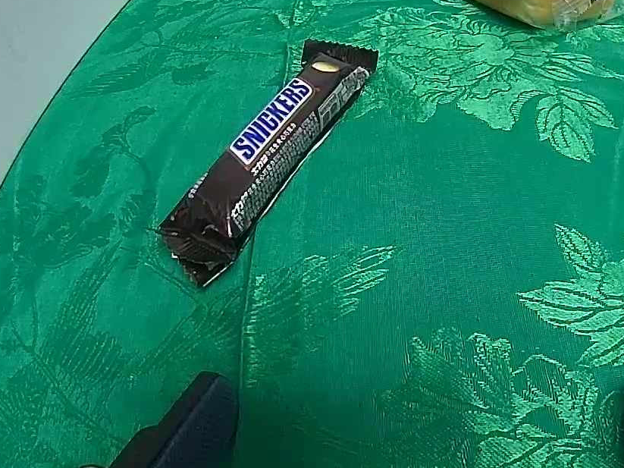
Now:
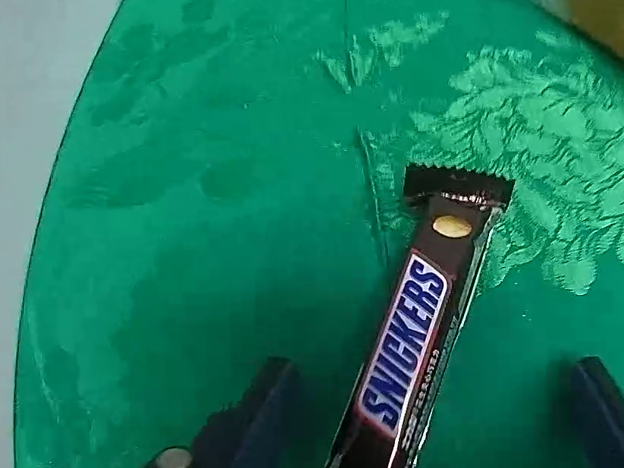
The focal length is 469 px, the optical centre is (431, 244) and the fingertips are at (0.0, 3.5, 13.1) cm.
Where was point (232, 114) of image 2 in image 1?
[204, 41]
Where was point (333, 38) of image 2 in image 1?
[287, 4]
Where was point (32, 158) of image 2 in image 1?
[43, 73]
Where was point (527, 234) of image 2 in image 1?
[388, 93]
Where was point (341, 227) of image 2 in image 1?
[259, 90]
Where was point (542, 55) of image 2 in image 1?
[433, 10]
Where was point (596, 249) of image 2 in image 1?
[440, 101]
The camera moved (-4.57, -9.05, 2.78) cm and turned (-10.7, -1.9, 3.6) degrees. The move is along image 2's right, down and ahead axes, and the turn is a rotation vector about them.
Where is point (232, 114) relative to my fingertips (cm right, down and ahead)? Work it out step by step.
Same point in image 1: (204, 41)
Lens distortion: too large to triangulate
Estimated depth ≈ 17.3 cm
Right of the camera ≈ -8.1 cm
Down from the camera ≈ -5.3 cm
From the fingertips = (right, down, depth) − fingertips = (-8.1, -5.3, 17.3) − (0.0, 3.5, 13.1) = (-8.1, -8.8, 4.2) cm
Between the fingers? no
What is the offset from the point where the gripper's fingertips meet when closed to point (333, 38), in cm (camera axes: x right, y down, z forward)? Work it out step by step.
Same point in image 1: (287, 4)
Lens distortion: too large to triangulate
Estimated depth ≈ 18.7 cm
Right of the camera ≈ -4.2 cm
Down from the camera ≈ -9.0 cm
From the fingertips = (right, down, depth) − fingertips = (-4.2, -9.0, 18.7) − (0.0, 3.5, 13.1) = (-4.2, -12.5, 5.6) cm
Between the fingers? no
